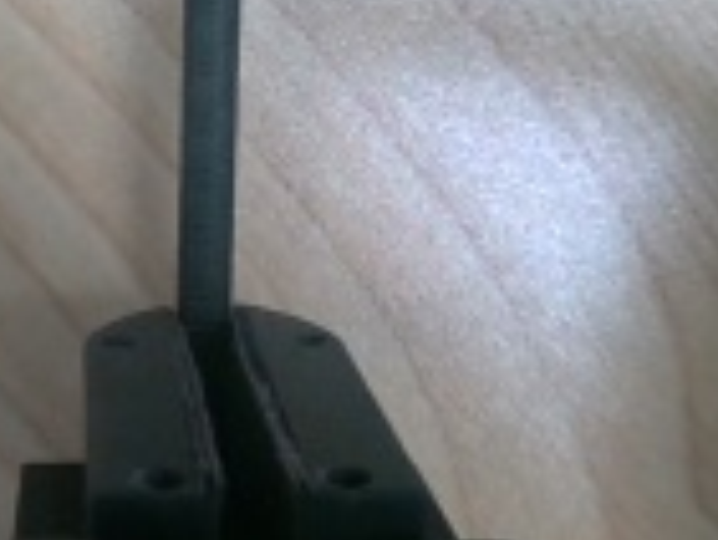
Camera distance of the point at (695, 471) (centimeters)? The camera is 12.9cm from the point at (695, 471).
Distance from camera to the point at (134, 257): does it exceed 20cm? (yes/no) no
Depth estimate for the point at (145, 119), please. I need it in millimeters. Maybe 109mm.
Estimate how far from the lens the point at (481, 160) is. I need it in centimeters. Maybe 11.8cm.
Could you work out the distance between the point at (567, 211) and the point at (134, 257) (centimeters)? Looks like 4.4cm.
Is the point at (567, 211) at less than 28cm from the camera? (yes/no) yes
